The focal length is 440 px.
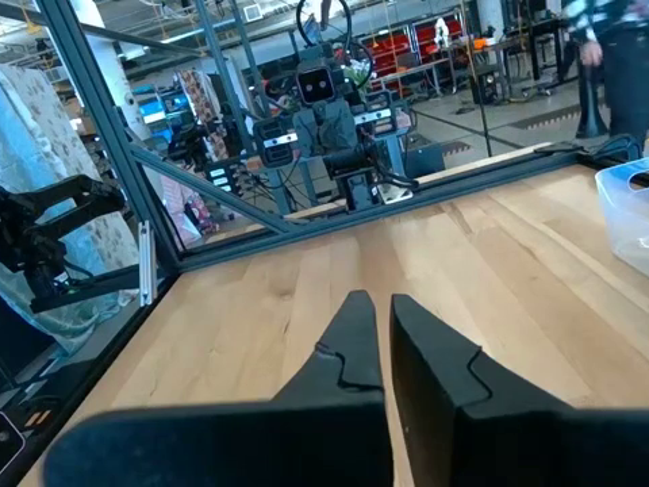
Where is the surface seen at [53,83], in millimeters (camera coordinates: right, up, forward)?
(-2133, 1264, 3535)

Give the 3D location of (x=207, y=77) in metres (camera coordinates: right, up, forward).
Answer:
(-1.090, 1.551, 4.151)

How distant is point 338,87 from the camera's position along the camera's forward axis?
57.8 centimetres

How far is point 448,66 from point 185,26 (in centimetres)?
264.9

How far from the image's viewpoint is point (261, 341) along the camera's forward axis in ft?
1.603

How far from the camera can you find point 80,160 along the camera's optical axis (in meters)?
3.539

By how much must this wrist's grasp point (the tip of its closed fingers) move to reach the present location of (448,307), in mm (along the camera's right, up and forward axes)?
(109, -46, 329)

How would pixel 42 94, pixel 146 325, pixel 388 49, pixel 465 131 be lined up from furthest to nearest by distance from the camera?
pixel 388 49, pixel 465 131, pixel 42 94, pixel 146 325

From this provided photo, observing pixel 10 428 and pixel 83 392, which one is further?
pixel 83 392

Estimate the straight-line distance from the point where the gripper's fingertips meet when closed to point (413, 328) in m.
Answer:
0.024

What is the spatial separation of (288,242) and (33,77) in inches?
138.78

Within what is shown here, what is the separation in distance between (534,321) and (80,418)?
1.496ft

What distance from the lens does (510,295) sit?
0.424 meters

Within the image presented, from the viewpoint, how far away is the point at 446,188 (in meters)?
0.735

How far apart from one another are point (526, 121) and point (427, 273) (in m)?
4.127

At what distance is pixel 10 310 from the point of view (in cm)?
271.7

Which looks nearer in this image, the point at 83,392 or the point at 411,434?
the point at 411,434

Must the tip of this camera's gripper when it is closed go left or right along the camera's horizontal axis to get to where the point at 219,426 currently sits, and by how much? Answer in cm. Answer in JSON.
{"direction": "left", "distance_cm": 2.4}

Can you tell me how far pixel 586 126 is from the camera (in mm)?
3356

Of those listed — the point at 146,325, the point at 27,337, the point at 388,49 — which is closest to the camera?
the point at 146,325

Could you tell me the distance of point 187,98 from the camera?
4.240 meters

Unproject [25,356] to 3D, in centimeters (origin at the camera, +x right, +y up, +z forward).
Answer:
(-182.4, -68.9, 273.9)

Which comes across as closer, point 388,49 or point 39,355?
point 39,355

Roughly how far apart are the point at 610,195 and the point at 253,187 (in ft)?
6.324

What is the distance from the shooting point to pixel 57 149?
332.6 centimetres

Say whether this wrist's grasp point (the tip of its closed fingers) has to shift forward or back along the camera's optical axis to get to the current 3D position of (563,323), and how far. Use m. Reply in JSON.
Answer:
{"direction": "forward", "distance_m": 0.255}

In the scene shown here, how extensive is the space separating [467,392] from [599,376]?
313mm
